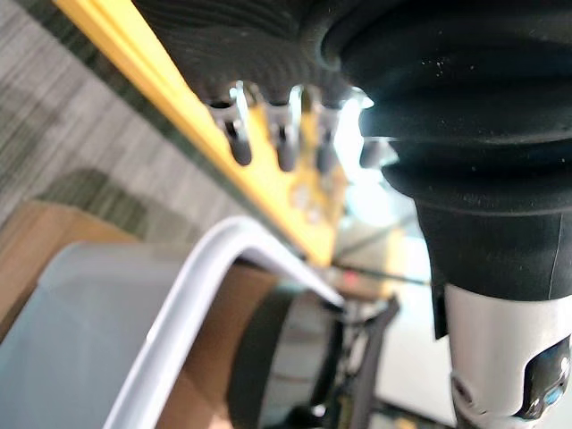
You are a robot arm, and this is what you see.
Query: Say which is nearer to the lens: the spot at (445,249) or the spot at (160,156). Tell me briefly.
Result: Looks like the spot at (445,249).
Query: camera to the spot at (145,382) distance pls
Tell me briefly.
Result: Estimated at 19.3 cm.
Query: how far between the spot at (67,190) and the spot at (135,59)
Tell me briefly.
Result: I'd say 28.6 cm.
